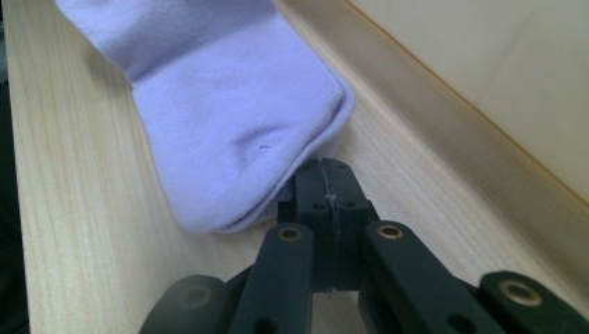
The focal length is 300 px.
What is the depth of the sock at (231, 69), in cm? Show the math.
Actual size ≈ 7.8 cm
Edges: (142, 119), (295, 34)
Apparent size = √((295 - 142)² + (119 - 34)²) = 175 px
Depth = focal length × actual size / apparent size = 300 × 7.8 / 175 = 13.4 cm
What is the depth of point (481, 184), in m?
0.11
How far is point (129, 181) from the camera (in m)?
0.13
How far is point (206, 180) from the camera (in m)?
0.10
